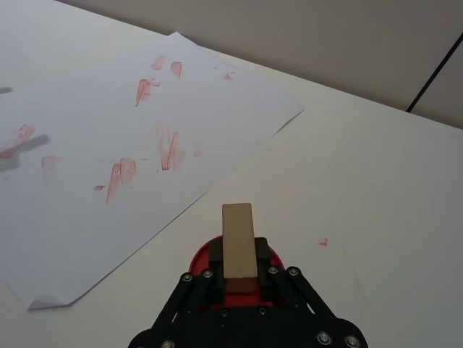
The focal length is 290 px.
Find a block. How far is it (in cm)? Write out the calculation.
Location: (238, 240)
Edges: (237, 204), (241, 292)
Size in the image = sqrt((241 - 237)^2 + (292 - 204)^2) = 88 px
Real size ≈ 4.9 cm
Distance from the camera = focal length * real size / size in the image = 290 * 4.9 / 88 = 16.1 cm
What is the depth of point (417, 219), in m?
0.251
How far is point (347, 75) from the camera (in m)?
0.358
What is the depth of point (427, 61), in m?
0.322
